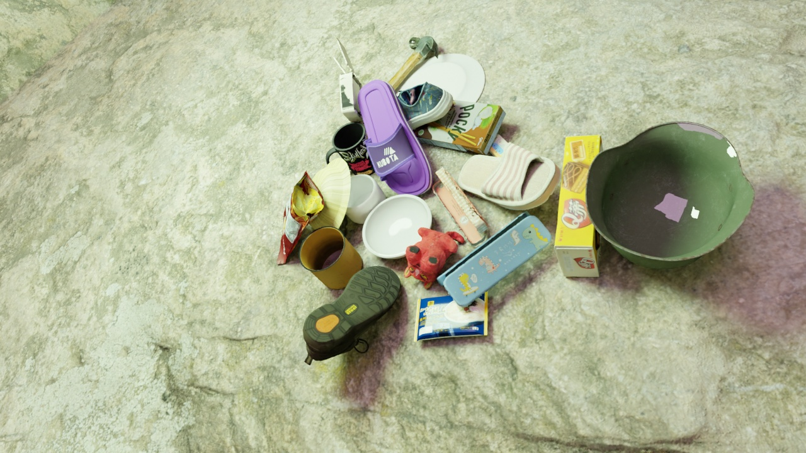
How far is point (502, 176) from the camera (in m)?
1.056
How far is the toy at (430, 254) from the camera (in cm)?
109.9
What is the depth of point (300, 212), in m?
1.199
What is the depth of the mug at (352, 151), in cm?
130.5
